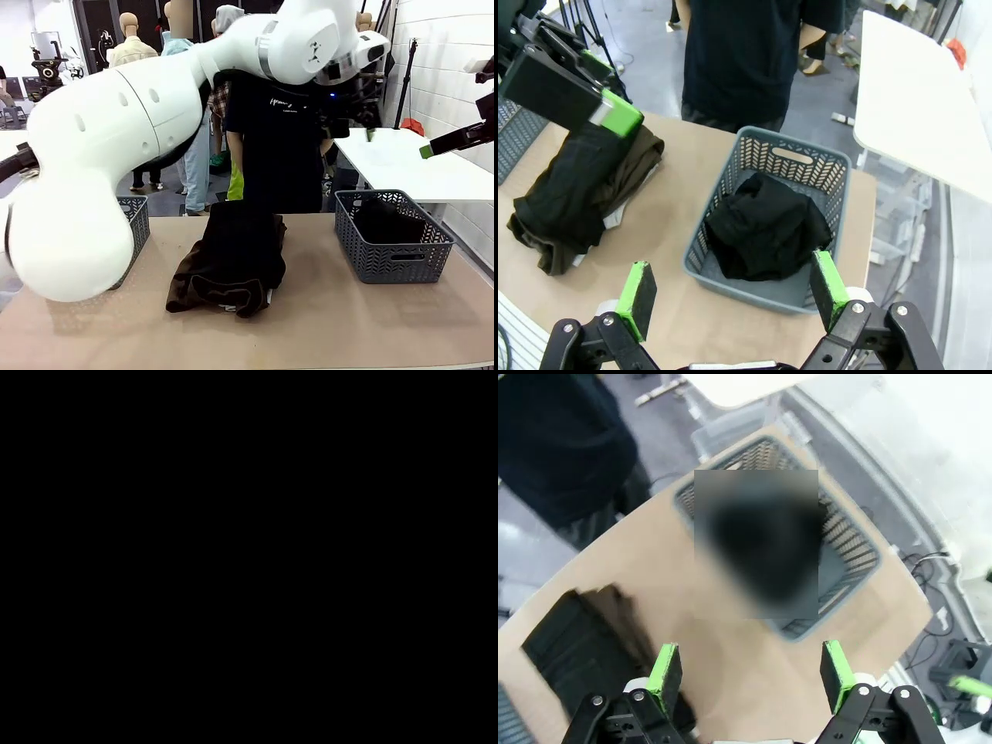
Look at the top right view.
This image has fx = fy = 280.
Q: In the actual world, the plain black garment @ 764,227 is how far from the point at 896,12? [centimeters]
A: 265.6 centimeters
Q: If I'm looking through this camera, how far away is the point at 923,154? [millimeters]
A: 714 millimeters
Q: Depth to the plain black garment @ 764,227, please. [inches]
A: 16.5 inches
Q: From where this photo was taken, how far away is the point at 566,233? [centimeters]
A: 45.2 centimeters
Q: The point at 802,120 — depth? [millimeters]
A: 1971 millimeters
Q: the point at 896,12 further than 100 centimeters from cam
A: Yes
